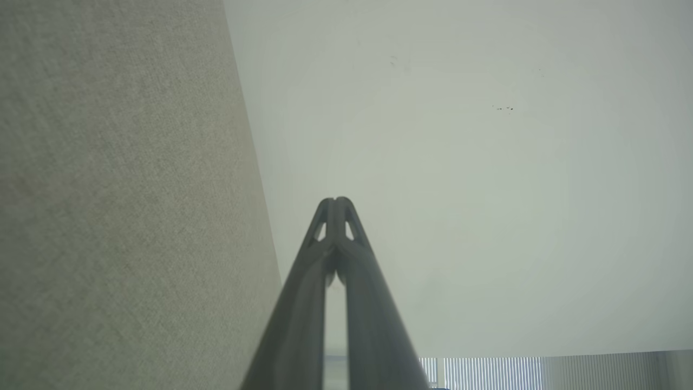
### the depth at the spot at x=76, y=279?
That's 13 centimetres.

### the depth at the spot at x=549, y=68?
That's 48 centimetres.

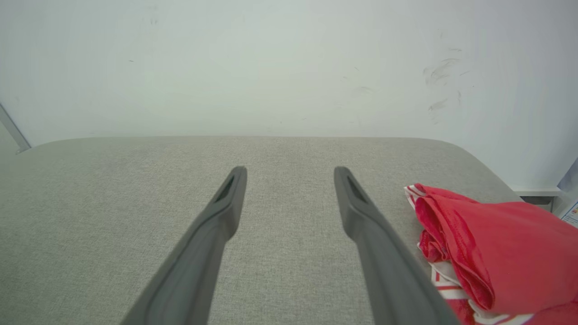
### the depth at the spot at x=87, y=169?
That's 41 centimetres.

### the depth at the spot at x=351, y=213?
That's 8 centimetres.

